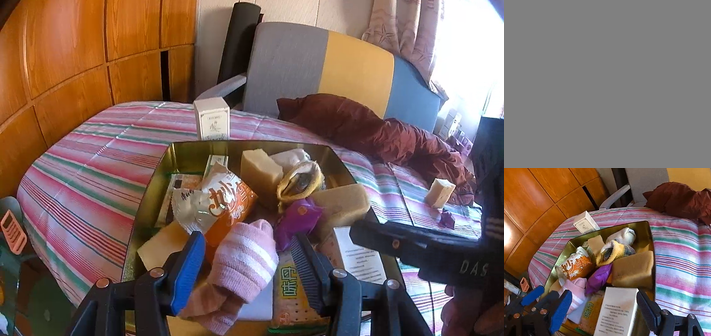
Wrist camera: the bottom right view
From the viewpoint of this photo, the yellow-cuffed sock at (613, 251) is 191 millimetres away.
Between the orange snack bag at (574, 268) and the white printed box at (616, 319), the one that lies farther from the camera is the orange snack bag.
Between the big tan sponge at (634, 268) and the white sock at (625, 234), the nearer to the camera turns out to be the big tan sponge.
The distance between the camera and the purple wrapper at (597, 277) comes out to 174 millimetres.
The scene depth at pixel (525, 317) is 53 millimetres.
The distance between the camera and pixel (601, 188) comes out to 1160 millimetres.
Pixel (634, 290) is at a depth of 131 millimetres.
